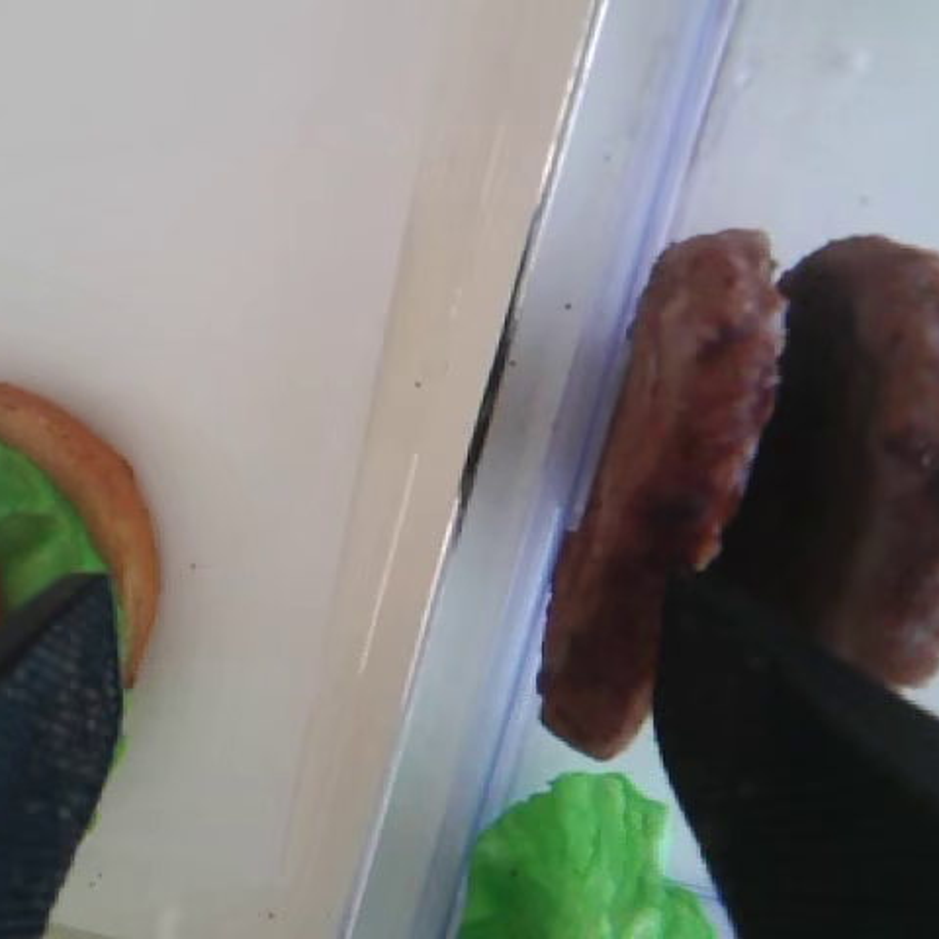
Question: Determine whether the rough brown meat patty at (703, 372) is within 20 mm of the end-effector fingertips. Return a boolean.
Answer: False

